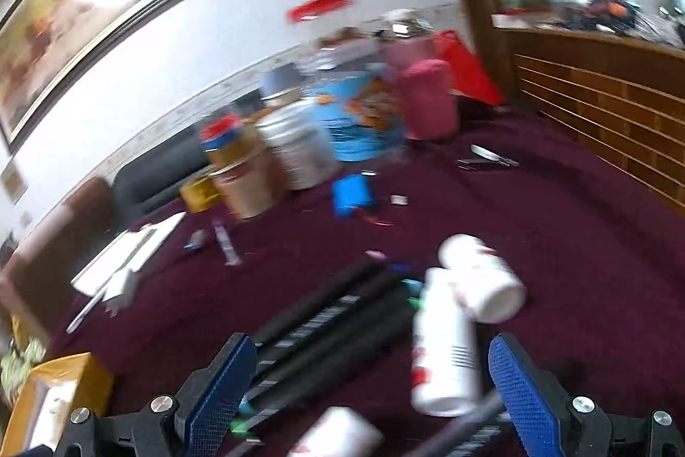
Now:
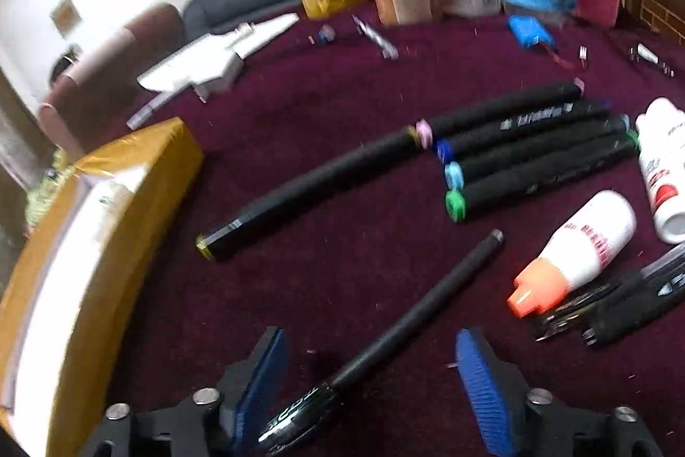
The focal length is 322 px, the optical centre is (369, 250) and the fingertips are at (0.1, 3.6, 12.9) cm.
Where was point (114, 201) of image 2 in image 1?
[59, 412]
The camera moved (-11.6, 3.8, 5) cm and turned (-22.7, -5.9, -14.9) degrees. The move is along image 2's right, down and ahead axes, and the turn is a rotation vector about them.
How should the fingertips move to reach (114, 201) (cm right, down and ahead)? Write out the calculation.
In image 1: (59, 412)
Lens distortion: too large to triangulate
Depth ≈ 19.9 cm
Right of the camera ≈ -20.7 cm
Down from the camera ≈ -4.0 cm
From the fingertips = (right, down, depth) − fingertips = (-20.7, -4.0, 19.9) − (0.1, 3.6, 12.9) = (-20.8, -7.6, 7.0) cm
Would closing now pinch that exact spot? no
